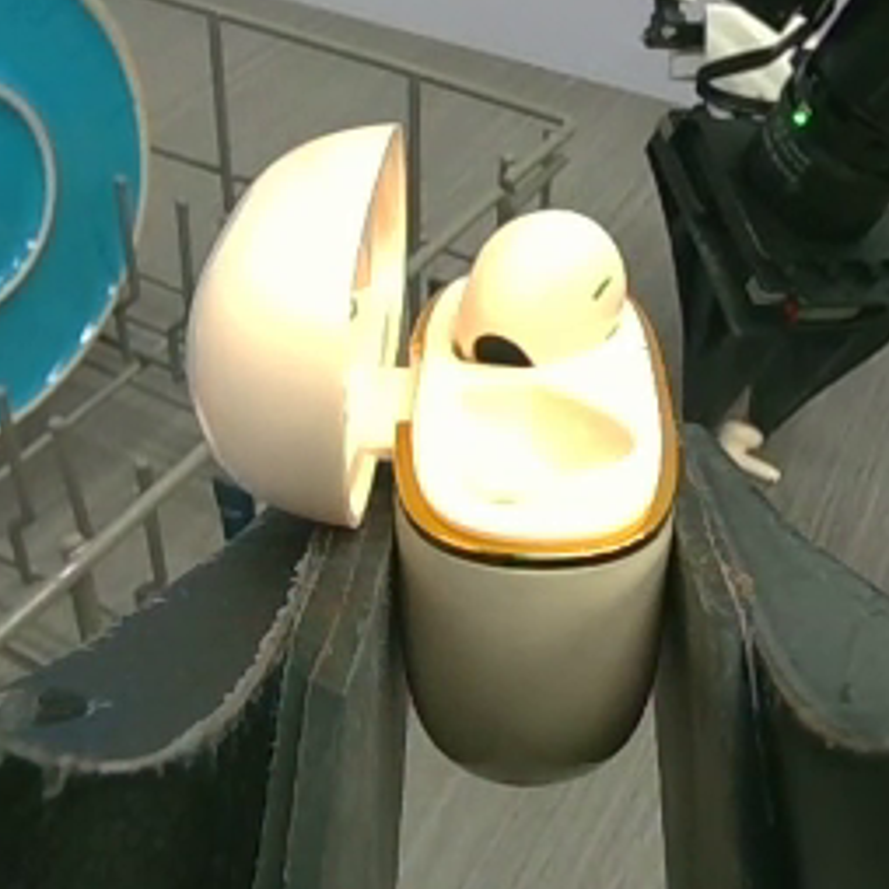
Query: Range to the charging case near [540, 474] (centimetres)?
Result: Approx. 10.7 centimetres.
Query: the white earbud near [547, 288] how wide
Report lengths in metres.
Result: Approx. 0.015 metres.
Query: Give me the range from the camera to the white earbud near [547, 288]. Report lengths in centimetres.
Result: Approx. 12.4 centimetres.
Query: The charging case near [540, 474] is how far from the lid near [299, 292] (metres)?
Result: Approx. 0.024 metres.
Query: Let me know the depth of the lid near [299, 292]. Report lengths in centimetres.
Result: Approx. 9.8 centimetres.
